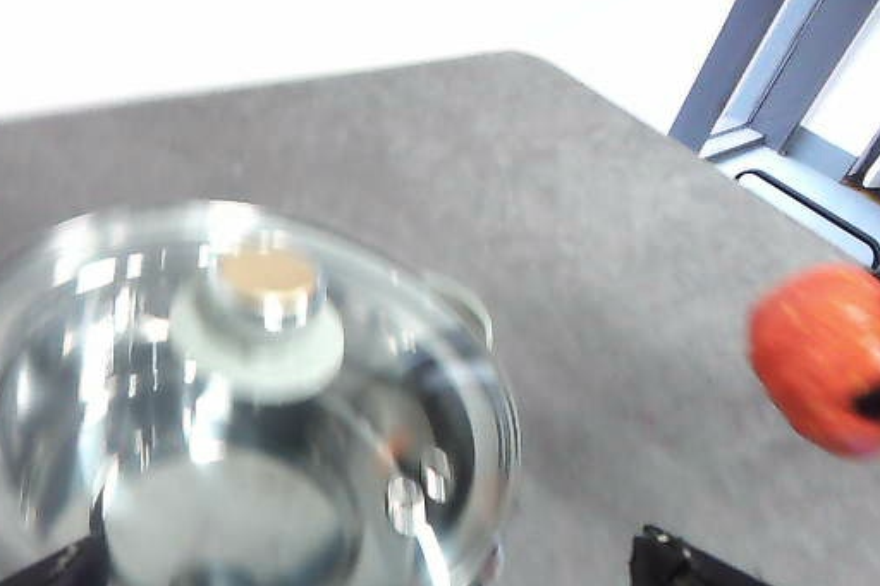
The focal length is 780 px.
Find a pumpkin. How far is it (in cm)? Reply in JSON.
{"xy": [827, 356], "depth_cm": 34.0}
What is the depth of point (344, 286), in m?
0.425
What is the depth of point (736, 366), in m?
0.675
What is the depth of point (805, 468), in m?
0.601
